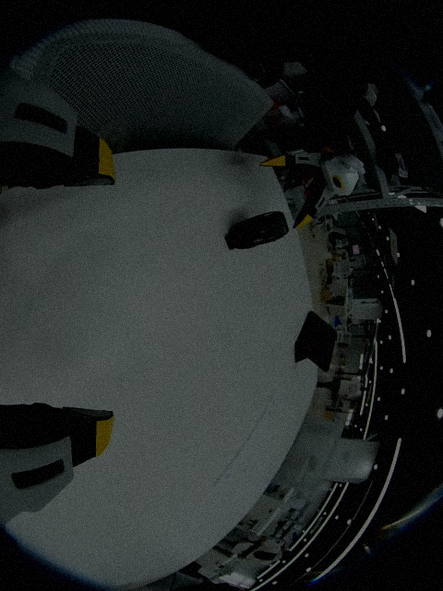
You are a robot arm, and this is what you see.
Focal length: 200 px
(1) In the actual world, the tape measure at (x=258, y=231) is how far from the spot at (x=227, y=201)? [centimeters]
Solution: 8.0
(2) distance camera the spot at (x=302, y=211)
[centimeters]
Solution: 33.9
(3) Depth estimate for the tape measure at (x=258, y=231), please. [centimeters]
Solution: 29.2
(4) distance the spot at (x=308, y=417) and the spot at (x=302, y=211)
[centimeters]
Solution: 113.7
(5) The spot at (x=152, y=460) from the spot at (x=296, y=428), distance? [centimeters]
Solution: 81.7
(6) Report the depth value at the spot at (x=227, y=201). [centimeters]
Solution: 31.3
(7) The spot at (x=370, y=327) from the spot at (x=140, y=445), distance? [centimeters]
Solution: 654.8
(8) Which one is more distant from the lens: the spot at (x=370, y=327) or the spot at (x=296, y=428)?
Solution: spot at (x=370, y=327)
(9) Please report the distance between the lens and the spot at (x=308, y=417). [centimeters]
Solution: 89.8
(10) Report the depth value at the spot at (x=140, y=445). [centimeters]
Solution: 18.1
